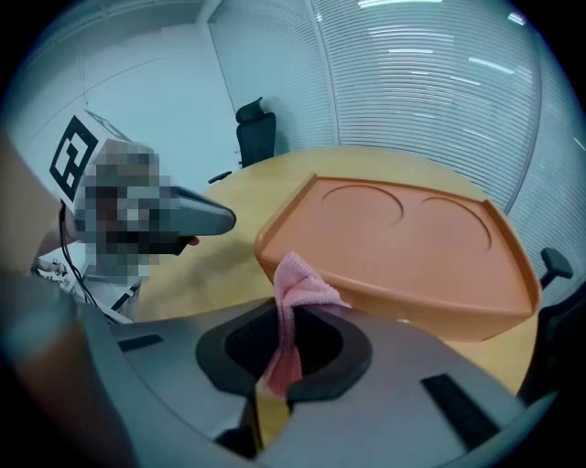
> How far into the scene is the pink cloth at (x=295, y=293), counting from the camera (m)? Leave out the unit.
0.092
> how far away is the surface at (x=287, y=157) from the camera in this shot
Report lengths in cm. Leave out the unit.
64.6
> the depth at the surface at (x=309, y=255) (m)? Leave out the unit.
0.095
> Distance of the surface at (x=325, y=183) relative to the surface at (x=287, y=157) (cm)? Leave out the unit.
56.5
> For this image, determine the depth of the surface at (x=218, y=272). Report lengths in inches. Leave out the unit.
7.2
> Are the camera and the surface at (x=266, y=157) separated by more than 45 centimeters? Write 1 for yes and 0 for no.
1
